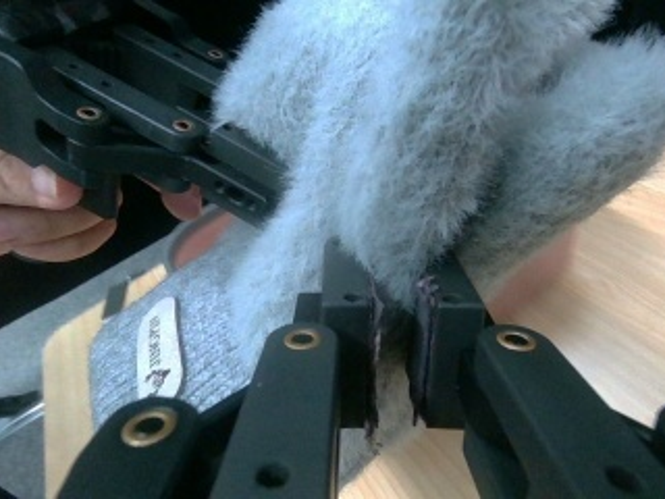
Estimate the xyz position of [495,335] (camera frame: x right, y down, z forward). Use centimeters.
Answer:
(2.6, 1.4, 7.1)

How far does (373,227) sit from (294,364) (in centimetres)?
4.2

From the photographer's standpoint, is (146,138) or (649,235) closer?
(146,138)

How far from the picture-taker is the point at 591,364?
27.7 cm

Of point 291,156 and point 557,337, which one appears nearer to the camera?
point 291,156

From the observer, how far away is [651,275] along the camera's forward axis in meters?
0.30

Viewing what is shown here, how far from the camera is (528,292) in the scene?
0.32 m

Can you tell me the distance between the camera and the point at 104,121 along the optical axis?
118 millimetres

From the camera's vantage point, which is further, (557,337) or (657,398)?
(557,337)

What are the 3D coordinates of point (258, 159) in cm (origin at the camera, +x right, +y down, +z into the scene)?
(-2.1, -2.6, 12.9)

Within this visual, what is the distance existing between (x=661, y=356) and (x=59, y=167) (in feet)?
1.05

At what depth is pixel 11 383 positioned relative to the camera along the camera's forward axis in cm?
158.6

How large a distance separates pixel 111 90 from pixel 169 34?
49 millimetres

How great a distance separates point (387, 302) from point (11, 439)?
179.4cm

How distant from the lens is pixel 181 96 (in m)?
0.15

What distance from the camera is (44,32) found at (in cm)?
12.9

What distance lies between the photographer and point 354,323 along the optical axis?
0.08 metres

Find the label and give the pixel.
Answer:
(156, 348)
